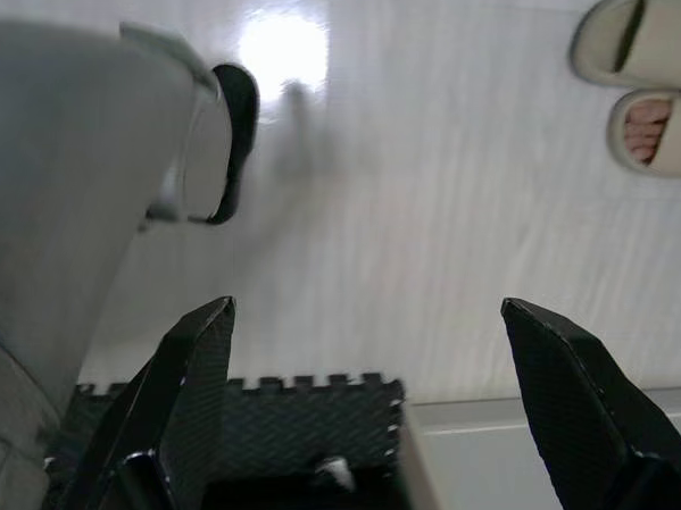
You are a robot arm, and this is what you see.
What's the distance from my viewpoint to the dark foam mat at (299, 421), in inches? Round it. The range from the camera to the dark foam mat at (299, 421) is 28 inches.
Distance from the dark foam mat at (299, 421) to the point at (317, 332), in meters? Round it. Measured in 3D, the distance from the point at (317, 332) to the dark foam mat at (299, 421) is 0.15 meters.
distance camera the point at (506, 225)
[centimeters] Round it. From the lens, the point at (506, 225) is about 66 centimeters away.
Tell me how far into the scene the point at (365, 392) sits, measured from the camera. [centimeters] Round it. The point at (365, 392) appears at a camera distance of 72 centimeters.
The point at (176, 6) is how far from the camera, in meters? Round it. The camera sees the point at (176, 6) at a depth of 0.51 meters.
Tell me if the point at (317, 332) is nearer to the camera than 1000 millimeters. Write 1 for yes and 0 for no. 1
